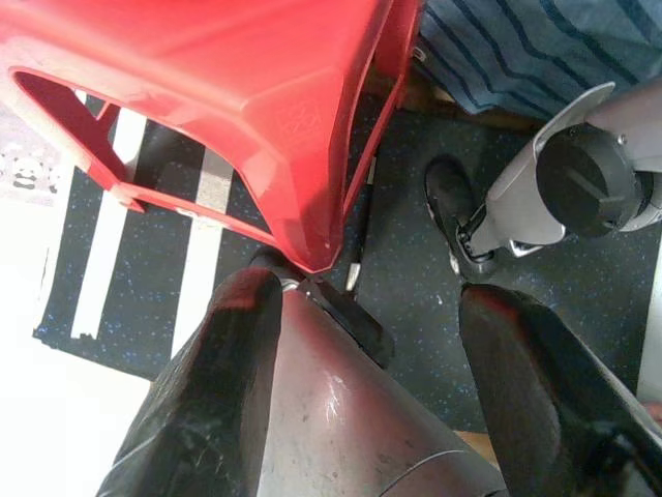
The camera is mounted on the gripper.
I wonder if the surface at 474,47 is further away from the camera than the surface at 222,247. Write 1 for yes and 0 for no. 0
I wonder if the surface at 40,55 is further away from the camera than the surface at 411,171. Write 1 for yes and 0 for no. 0
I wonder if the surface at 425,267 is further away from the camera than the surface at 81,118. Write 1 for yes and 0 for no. 1
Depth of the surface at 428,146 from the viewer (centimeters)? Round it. about 68 centimeters
